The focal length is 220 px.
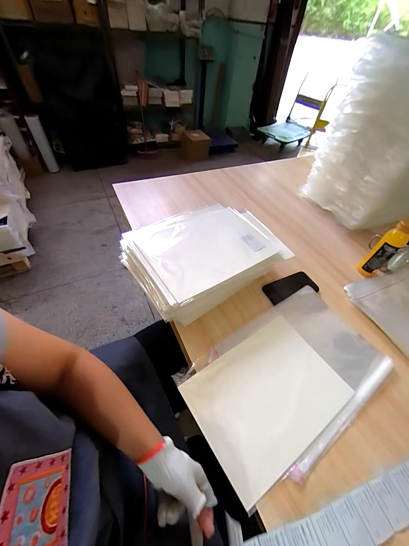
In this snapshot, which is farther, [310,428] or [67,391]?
[310,428]

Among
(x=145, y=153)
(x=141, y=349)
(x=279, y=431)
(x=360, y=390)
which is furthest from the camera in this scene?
(x=145, y=153)

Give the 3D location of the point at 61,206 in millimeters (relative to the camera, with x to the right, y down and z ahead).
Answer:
(-1256, -579, 1980)

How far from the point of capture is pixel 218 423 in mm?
403

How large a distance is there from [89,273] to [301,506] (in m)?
1.566

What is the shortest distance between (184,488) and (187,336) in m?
0.247

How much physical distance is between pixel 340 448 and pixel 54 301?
1.523 metres

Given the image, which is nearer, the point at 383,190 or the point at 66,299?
the point at 383,190

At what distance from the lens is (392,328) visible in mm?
558

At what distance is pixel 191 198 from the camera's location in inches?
32.45

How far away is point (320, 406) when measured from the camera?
42.5 centimetres

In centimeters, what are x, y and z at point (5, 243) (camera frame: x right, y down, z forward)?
(-114.6, -16.9, 129.7)

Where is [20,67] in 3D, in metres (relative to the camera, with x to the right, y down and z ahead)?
(-1.363, -1.520, 1.705)

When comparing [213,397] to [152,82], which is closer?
[213,397]

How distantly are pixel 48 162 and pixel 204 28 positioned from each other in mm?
1663

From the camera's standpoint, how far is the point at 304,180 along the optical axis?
2.733 ft

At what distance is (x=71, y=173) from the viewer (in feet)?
6.955

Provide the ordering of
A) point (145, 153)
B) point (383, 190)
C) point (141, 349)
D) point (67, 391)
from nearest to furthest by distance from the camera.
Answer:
1. point (67, 391)
2. point (141, 349)
3. point (383, 190)
4. point (145, 153)

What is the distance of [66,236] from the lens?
1768 mm

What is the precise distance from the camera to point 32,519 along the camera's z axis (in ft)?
0.600

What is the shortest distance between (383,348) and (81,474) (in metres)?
0.621

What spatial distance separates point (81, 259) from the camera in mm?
1607

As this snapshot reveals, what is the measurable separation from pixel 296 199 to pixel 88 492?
906 millimetres
